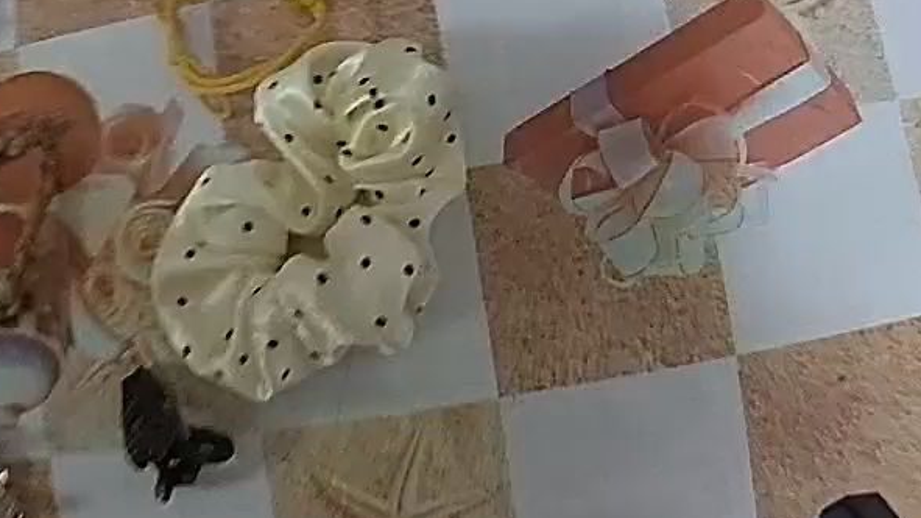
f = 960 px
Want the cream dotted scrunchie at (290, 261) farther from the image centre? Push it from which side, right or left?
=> right
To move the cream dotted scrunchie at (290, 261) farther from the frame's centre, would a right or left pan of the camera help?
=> right
